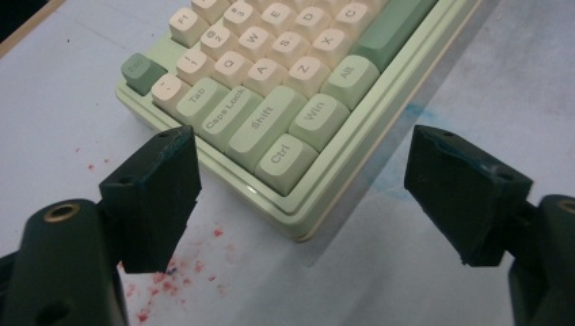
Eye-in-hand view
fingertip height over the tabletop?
36 millimeters.
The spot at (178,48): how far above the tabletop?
29 millimeters.
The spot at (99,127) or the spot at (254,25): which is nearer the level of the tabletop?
The spot at (99,127).
